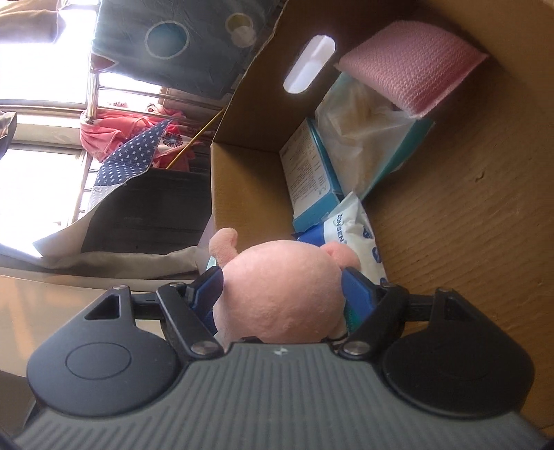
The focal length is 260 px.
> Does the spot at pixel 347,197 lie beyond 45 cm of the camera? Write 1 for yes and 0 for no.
0
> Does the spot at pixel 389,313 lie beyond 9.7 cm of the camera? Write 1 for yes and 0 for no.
0
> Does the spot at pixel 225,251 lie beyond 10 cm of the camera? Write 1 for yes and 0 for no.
1
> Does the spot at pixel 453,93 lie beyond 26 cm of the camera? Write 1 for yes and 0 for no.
0
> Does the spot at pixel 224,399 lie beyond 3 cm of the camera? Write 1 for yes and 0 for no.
1
